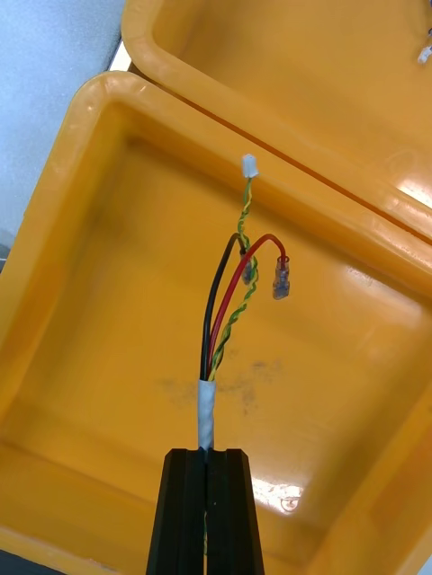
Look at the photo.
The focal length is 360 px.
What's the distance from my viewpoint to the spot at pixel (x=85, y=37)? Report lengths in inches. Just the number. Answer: 9.0
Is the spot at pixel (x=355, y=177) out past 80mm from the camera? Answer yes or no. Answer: Yes
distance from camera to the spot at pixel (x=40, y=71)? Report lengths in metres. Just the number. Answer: 0.232
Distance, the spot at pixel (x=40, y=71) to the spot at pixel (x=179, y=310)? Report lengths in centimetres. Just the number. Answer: 18.8
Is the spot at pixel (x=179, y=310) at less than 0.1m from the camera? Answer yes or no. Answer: No
